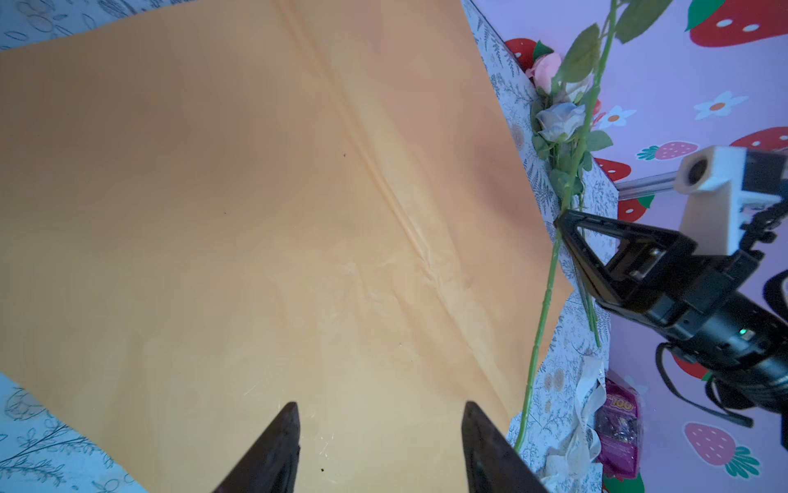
forward reach from the fingertips to the orange paper at pixel <255, 214> (cm) ... 16
finger alignment to the orange paper at pixel <255, 214> (cm) ... left 10, up 2
